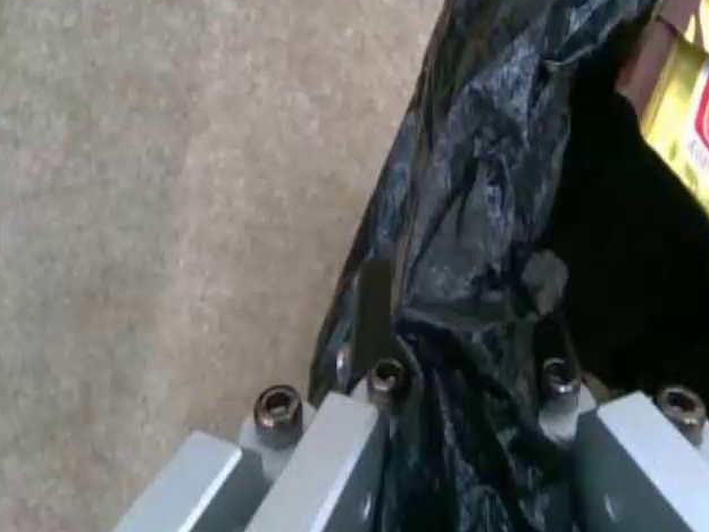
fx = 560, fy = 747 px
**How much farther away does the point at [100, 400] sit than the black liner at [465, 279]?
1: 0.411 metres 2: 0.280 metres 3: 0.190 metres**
2

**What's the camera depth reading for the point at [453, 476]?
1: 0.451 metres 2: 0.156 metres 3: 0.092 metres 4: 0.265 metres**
3

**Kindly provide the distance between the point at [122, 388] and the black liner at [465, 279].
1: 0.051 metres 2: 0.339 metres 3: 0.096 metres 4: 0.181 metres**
2

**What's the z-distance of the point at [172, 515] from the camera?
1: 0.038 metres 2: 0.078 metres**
2

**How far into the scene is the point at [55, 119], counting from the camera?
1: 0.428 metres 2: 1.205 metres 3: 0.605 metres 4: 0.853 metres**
1

